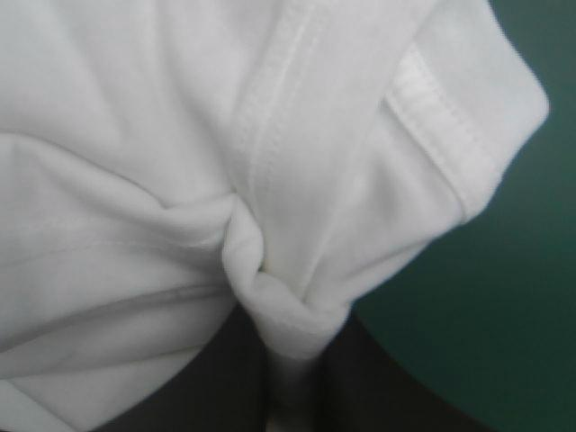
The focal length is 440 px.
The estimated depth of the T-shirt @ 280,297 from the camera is 3.5 inches.
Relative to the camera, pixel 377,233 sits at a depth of 3.6 inches.
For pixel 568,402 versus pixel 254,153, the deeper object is pixel 568,402.
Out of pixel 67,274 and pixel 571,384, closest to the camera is pixel 67,274.
